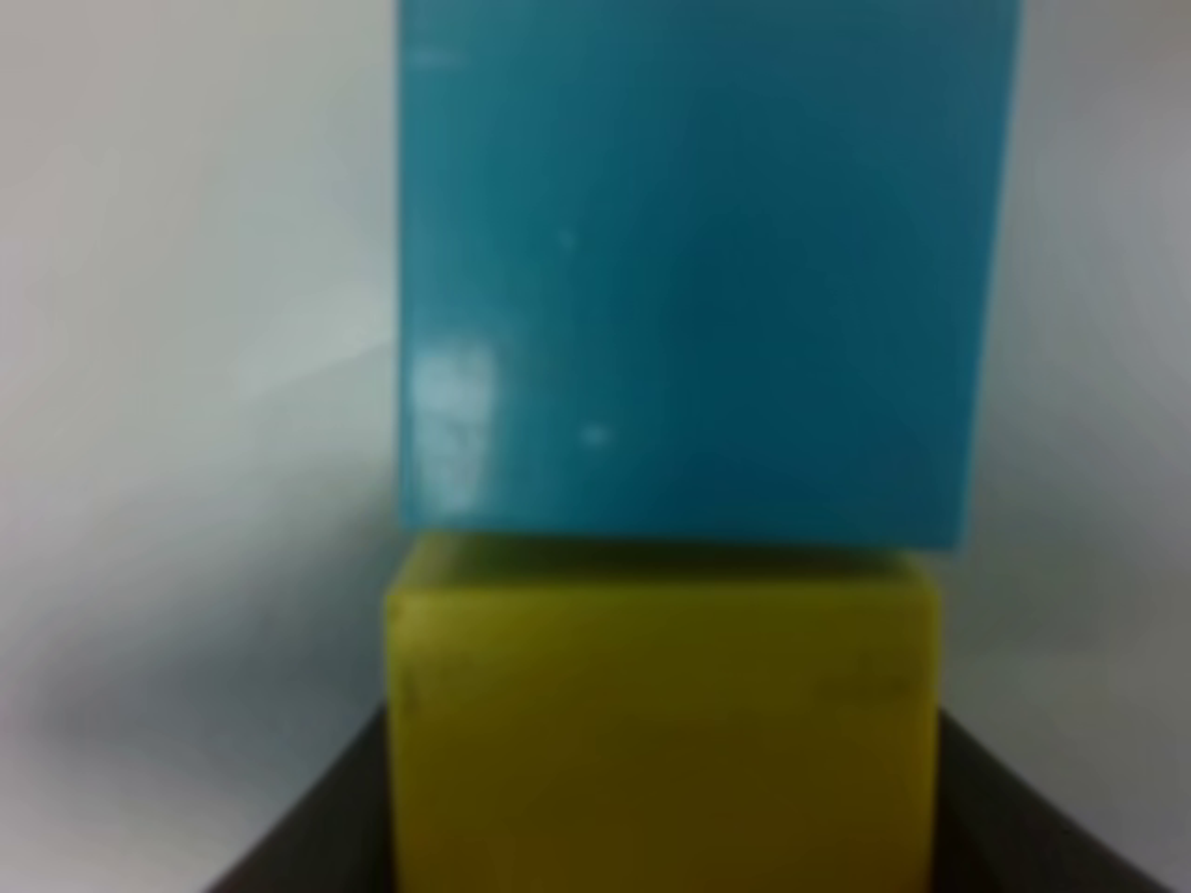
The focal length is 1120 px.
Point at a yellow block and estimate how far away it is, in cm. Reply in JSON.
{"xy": [661, 728], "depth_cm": 8.4}
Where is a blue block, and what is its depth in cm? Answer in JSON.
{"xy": [698, 279], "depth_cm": 7.7}
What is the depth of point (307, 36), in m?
0.11
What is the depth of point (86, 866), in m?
0.08
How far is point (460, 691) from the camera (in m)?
0.08
